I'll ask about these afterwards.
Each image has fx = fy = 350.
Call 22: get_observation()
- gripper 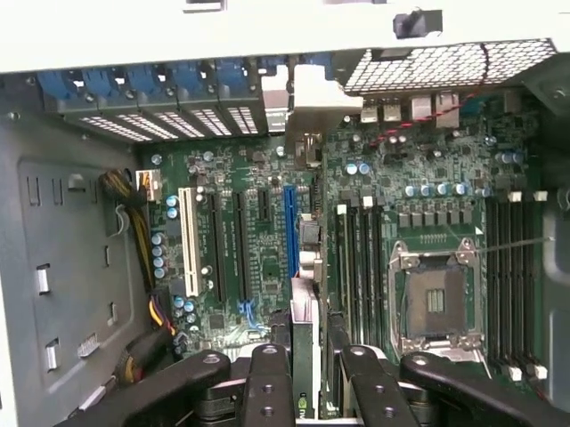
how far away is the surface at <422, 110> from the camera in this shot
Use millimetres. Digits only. 252
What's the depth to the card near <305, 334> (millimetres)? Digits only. 130
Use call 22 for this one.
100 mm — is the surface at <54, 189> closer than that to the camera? no
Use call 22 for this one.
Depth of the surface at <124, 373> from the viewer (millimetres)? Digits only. 224
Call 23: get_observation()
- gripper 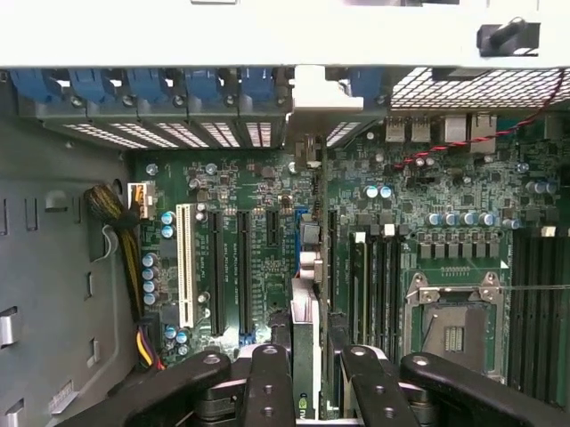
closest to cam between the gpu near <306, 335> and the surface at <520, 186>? gpu near <306, 335>
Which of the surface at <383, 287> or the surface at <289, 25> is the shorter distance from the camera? surface at <289, 25>
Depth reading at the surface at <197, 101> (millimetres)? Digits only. 139
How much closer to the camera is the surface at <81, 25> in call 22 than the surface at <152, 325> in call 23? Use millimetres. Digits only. 109
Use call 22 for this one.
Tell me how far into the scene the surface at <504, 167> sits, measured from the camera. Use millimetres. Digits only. 284
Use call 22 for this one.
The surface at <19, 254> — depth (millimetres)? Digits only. 155
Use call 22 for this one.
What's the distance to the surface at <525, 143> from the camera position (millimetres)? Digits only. 283
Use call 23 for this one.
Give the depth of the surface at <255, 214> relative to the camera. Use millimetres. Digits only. 252
